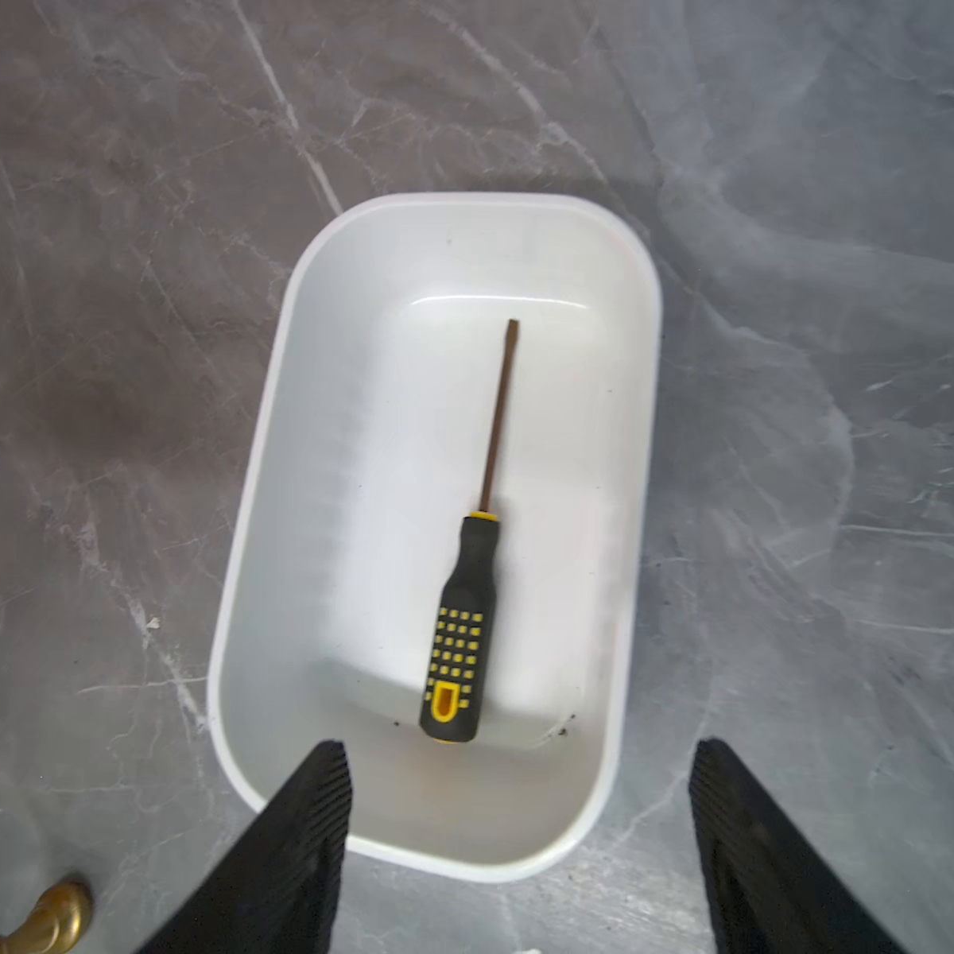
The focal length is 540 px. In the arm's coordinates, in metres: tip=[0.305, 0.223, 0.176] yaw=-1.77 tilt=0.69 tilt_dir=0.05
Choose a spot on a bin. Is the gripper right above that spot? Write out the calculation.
Bin: at (346, 495)
Where the gripper would land: (596, 652)
Gap right in the picture ≈ -0.128 m
Gap up in the picture ≈ 0.072 m
Picture right, in the arm's axes = (cos(yaw), sin(yaw)) = (cos(-1.77), sin(-1.77)) = (-0.198, -0.980)
Picture up, in the arm's axes = (-sin(yaw), cos(yaw)) = (0.980, -0.198)
Move = gap right × picture right + gap up × picture up = -0.128 × (-0.198, -0.980) + 0.072 × (0.980, -0.198) = (0.096, 0.111) m
Goal = tip + move = (0.305, 0.223) + (0.096, 0.111) = (0.401, 0.334) m
Length of the move = √(0.096² + 0.111²) = 0.147 m
Lined up (within 0.02 m)? 0.147 ≥ 0.02, so no
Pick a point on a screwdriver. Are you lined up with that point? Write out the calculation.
Screwdriver: at (467, 610)
Where the gripper would land: (596, 652)
Gap right in the picture ≈ -0.055 m
Gap up in the picture ≈ 0.019 m
Picture right, in the arm's axes = (cos(yaw), sin(yaw)) = (cos(-1.77), sin(-1.77)) = (-0.198, -0.980)
Picture up, in the arm's axes = (-sin(yaw), cos(yaw)) = (0.980, -0.198)
Move = gap right × picture right + gap up × picture up = -0.055 × (-0.198, -0.980) + 0.019 × (0.980, -0.198) = (0.030, 0.050) m
Goal = tip + move = (0.305, 0.223) + (0.030, 0.050) = (0.335, 0.273) m
Length of the move = √(0.030² + 0.050²) = 0.058 m
Lined up (within 0.02 m)? 0.058 ≥ 0.02, so no
